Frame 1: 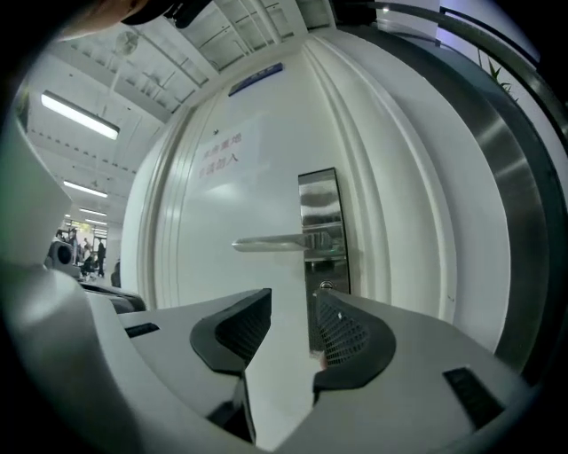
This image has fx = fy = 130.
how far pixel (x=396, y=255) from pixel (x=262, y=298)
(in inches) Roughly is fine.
Close to 6 in.
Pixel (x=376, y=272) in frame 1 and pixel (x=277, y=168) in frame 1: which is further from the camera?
Pixel (x=277, y=168) in frame 1, by depth.
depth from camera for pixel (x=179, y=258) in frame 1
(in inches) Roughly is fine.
It's about 14 in away.
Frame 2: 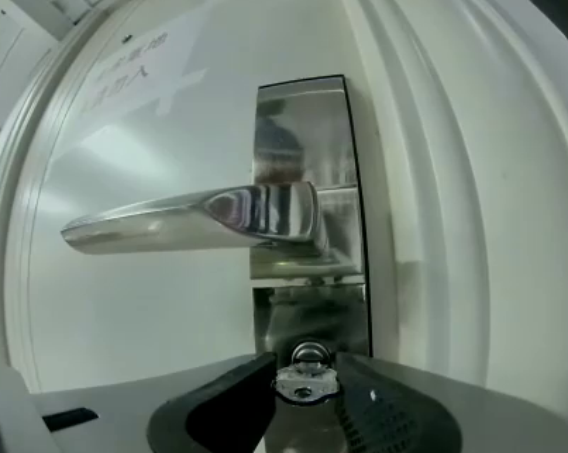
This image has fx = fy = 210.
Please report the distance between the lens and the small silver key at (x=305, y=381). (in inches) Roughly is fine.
Roughly 3 in.
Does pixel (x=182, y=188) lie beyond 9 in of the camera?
No.
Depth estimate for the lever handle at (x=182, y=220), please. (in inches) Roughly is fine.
Maybe 3 in.
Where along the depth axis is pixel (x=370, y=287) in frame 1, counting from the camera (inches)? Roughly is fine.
6 in.
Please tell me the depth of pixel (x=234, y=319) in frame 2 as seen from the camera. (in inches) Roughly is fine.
The camera is 5 in from pixel (x=234, y=319) in frame 2.
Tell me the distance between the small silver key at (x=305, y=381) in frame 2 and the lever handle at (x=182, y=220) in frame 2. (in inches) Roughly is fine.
I get 4 in.
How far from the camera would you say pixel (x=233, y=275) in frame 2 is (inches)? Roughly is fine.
It's about 5 in away.
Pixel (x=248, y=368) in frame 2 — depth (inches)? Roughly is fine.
Its depth is about 3 in.
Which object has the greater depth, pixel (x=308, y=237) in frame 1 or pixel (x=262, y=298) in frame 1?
That would be pixel (x=308, y=237) in frame 1.
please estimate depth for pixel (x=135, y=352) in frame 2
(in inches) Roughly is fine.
Estimated at 5 in.
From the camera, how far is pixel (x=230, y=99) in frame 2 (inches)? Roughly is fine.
I'd estimate 7 in.
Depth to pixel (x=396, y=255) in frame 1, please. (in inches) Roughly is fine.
5 in or so.
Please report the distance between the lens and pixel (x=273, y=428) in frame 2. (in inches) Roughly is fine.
I'd estimate 4 in.
